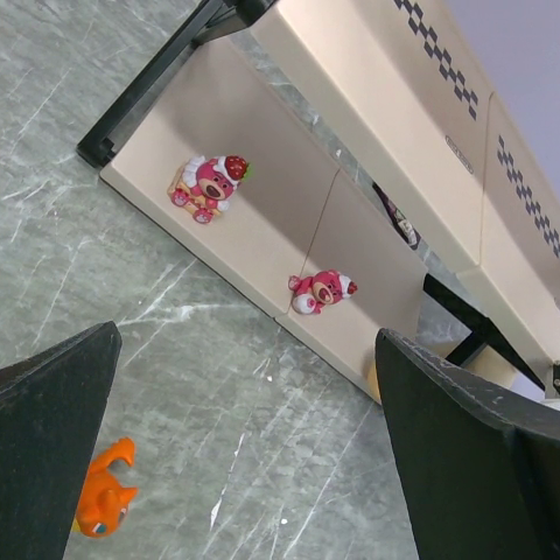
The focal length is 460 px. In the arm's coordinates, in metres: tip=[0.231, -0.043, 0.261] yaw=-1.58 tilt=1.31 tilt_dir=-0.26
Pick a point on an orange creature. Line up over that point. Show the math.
Orange creature: pixel (105, 501)
Going straight down, the gripper lands at: (15, 387)
Offset right in the image ≈ 0.051 m
Offset up in the image ≈ -0.073 m
Image right, in the arm's axes = (cos(yaw), sin(yaw)) = (cos(-1.58), sin(-1.58)) = (-0.009, -1.000)
Image up, in the arm's axes = (-sin(yaw), cos(yaw)) = (1.000, -0.009)
Move = offset right × image right + offset up × image up = 0.051 × (-0.009, -1.000) + (-0.073) × (1.000, -0.009) = (-0.073, -0.050) m
Target = tip + move = (0.231, -0.043) + (-0.073, -0.050) = (0.158, -0.093) m
Distance to move = √((-0.073)² + (-0.050)²) = 0.088 m
Lined up to begin with (within 0.02 m)? 0.088 ≥ 0.02, so no
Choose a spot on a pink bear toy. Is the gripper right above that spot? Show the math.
Pink bear toy: pixel (317, 291)
Going straight down, the gripper lands at: (15, 387)
Offset right in the image ≈ 0.253 m
Offset up in the image ≈ 0.114 m
Image right, in the arm's axes = (cos(yaw), sin(yaw)) = (cos(-1.58), sin(-1.58)) = (-0.009, -1.000)
Image up, in the arm's axes = (-sin(yaw), cos(yaw)) = (1.000, -0.009)
Move = offset right × image right + offset up × image up = 0.253 × (-0.009, -1.000) + 0.114 × (1.000, -0.009) = (0.112, -0.254) m
Target = tip + move = (0.231, -0.043) + (0.112, -0.254) = (0.343, -0.297) m
Distance to move = √(0.112² + (-0.254)²) = 0.278 m
Lined up (within 0.02 m)? 0.278 ≥ 0.02, so no
